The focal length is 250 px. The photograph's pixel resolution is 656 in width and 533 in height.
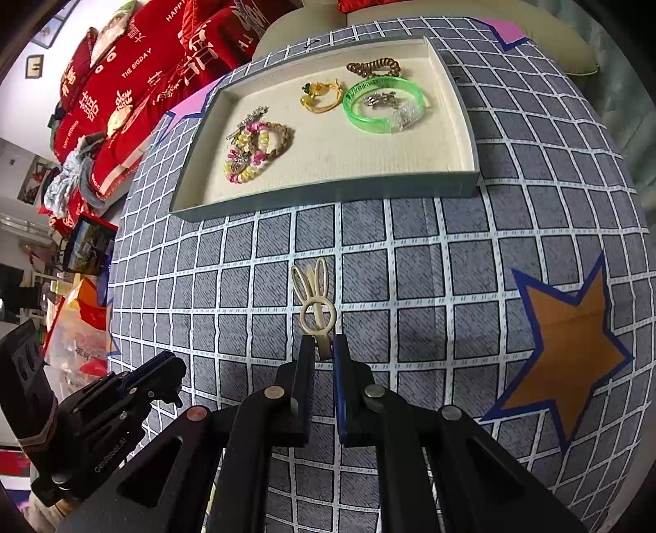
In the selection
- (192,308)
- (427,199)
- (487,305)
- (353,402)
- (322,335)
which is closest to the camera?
(353,402)

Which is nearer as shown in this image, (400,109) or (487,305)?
(487,305)

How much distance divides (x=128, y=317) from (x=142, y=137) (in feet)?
3.502

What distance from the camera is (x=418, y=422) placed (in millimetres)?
65

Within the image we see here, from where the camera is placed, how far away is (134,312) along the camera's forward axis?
29.1cm

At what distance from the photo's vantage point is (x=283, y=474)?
17.2cm

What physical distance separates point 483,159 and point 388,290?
137 millimetres

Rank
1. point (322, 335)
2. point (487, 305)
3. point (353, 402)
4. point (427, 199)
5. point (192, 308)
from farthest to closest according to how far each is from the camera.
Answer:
point (192, 308)
point (427, 199)
point (487, 305)
point (322, 335)
point (353, 402)

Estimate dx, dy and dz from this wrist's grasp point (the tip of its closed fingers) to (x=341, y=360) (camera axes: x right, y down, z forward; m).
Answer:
(0.007, -0.005, -0.034)

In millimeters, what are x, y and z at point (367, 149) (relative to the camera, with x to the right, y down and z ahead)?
(40, -112, 194)

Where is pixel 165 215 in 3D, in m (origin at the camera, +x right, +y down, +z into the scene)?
(-0.218, -0.091, 0.296)

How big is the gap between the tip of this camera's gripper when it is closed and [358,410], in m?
0.058

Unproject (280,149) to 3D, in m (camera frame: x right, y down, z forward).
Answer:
(-0.040, -0.130, 0.224)

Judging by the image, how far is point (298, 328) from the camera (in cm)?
19.0

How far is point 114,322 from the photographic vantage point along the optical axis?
0.315 metres

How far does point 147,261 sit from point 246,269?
0.636 feet

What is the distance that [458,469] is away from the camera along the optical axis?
0.138 feet

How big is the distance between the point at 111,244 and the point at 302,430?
78.0 cm

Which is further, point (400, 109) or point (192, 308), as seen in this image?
point (192, 308)

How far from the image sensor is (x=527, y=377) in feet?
0.397

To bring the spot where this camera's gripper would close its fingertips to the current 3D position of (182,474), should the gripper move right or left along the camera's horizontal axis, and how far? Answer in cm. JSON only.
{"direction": "left", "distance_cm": 3.5}

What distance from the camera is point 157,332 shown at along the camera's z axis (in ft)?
0.853

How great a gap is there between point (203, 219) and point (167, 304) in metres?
0.108

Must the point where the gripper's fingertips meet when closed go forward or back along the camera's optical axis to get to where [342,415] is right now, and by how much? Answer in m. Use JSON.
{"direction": "back", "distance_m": 0.059}

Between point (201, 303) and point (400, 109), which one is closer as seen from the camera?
point (400, 109)

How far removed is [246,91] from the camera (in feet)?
0.905

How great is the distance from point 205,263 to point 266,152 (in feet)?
0.432
